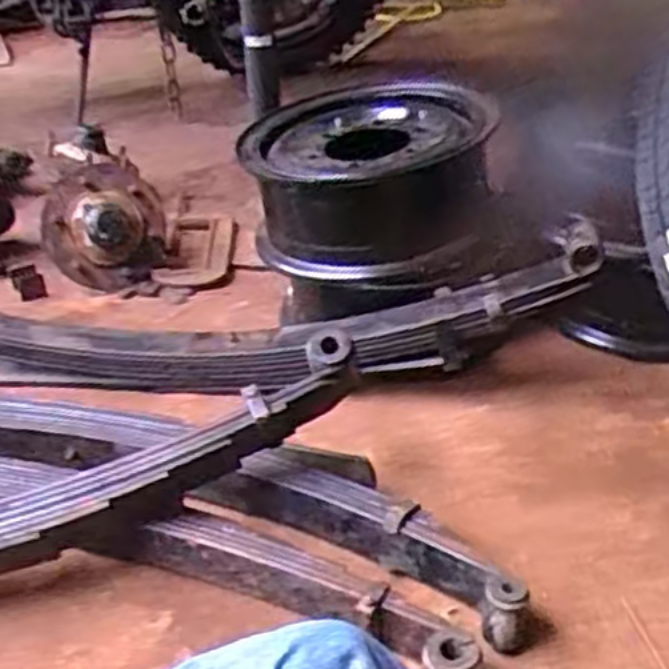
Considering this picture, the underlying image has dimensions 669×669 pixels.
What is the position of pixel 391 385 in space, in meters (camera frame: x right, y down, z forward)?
(0.091, 0.083, 1.450)

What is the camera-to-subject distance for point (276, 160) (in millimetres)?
1491

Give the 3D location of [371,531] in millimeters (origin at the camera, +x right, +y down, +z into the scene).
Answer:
(46, 245, 1110)

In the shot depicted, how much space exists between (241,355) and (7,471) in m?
0.388

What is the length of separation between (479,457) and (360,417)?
198 millimetres

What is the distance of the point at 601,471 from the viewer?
1.260 metres

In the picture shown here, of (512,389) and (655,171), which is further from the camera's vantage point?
(512,389)

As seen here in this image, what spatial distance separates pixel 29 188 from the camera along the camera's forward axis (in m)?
2.071

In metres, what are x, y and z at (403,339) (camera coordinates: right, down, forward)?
(0.102, 0.008, 1.356)

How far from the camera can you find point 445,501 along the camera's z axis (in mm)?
1225

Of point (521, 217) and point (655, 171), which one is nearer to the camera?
point (655, 171)

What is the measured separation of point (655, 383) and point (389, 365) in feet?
1.405

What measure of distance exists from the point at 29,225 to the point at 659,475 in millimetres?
1384

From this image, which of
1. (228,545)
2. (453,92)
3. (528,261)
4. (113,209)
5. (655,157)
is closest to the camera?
(228,545)

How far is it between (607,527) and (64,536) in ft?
2.279

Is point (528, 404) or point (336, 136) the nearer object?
point (528, 404)

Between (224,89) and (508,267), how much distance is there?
5.227ft

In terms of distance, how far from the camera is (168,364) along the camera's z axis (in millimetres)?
1438

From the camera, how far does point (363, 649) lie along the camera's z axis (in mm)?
532

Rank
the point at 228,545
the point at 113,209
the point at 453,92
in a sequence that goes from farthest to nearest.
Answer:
1. the point at 113,209
2. the point at 453,92
3. the point at 228,545

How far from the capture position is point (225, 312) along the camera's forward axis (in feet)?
5.586

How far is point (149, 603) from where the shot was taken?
1109 mm

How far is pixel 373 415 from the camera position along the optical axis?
1380mm
